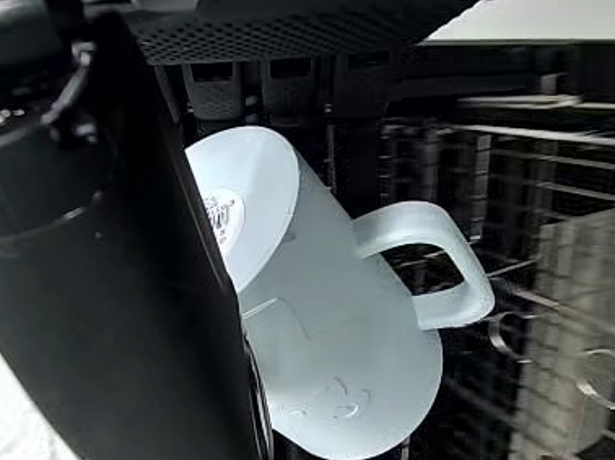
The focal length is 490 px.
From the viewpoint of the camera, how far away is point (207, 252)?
6.9 centimetres

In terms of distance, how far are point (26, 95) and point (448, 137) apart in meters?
0.339

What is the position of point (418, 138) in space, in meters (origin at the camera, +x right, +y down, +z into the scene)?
(0.077, -0.065, 0.358)

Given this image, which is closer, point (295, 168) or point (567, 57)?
point (295, 168)

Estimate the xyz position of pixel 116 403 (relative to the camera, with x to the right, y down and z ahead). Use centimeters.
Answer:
(-2.7, 2.5, 6.7)

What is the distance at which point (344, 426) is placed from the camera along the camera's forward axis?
0.167 m

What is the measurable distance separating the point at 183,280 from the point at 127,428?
0.025 m

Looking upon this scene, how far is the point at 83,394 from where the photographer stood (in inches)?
2.54

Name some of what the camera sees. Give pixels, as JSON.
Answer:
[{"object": "handle", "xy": [443, 269]}]

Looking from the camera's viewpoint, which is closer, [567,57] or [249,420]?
[249,420]

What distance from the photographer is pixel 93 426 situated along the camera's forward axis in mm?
68

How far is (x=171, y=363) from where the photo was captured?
0.066 meters

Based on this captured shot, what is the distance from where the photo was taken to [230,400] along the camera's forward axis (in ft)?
0.252

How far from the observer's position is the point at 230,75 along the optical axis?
0.158 metres

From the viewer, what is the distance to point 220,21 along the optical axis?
0.068 metres

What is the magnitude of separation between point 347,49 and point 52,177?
0.059 m

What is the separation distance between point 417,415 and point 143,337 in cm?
14.4

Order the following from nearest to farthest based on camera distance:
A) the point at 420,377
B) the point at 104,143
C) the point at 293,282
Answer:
1. the point at 104,143
2. the point at 293,282
3. the point at 420,377
